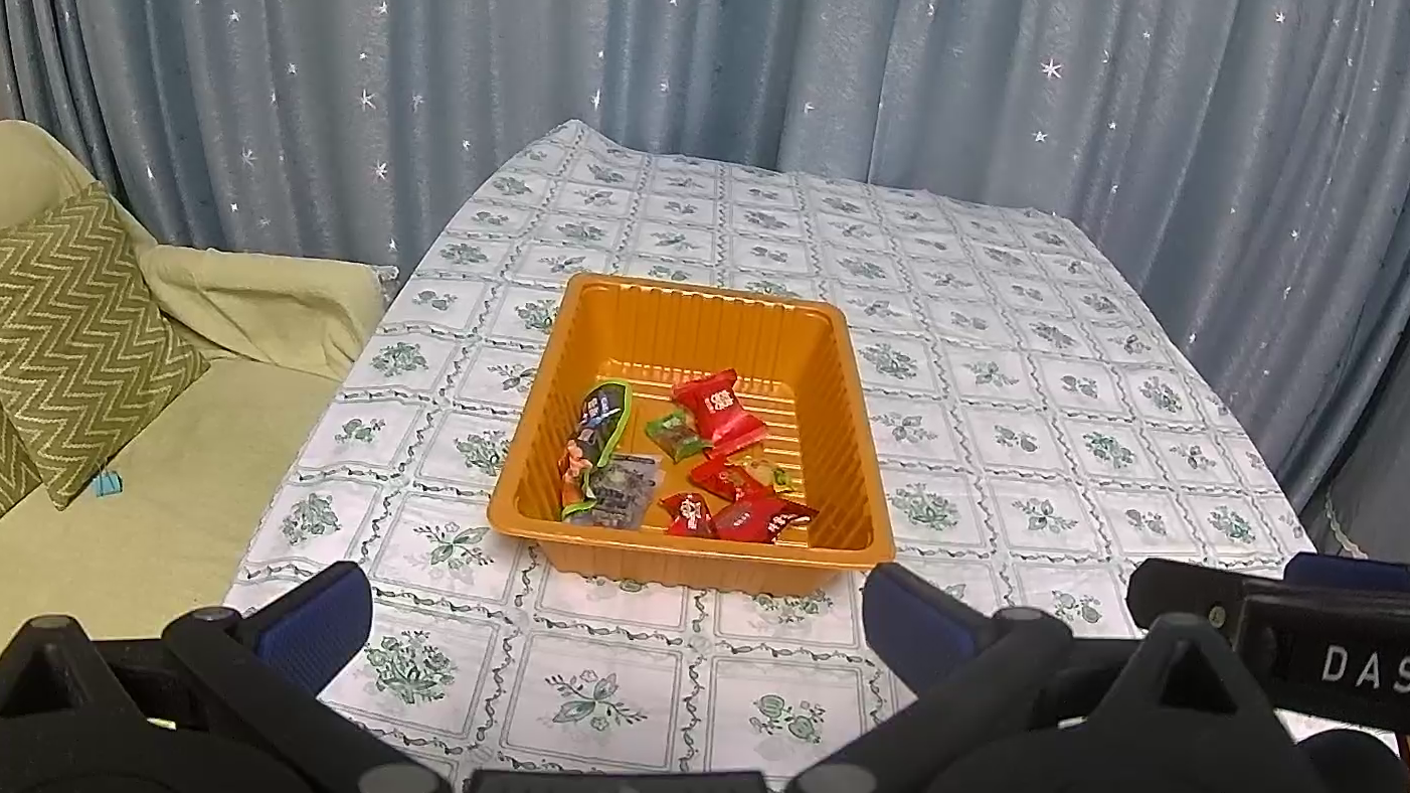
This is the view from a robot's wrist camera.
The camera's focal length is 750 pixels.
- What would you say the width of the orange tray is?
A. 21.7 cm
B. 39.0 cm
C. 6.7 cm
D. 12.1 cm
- A
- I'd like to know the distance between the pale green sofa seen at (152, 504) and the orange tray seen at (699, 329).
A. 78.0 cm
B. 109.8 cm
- A
